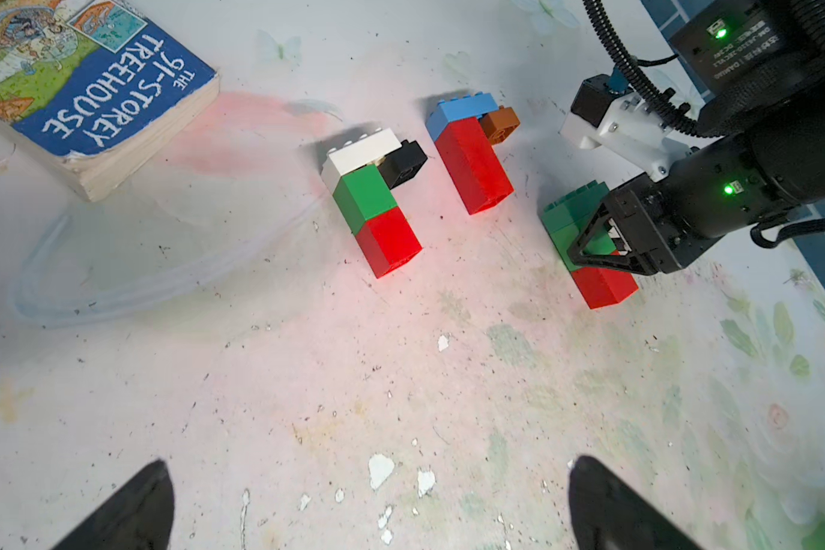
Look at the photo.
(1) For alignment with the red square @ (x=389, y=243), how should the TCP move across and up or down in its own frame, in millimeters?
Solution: You'd move 15mm to the right and 58mm down.
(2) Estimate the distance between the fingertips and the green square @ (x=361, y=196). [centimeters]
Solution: About 23.4cm straight-line.
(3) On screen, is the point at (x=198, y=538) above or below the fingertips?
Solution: In the frame, the point at (x=198, y=538) is below the fingertips.
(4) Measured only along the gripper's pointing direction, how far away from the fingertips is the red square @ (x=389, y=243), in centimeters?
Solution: Close to 21.1cm.
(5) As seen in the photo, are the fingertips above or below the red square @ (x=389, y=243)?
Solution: In the photo, the fingertips are below the red square @ (x=389, y=243).
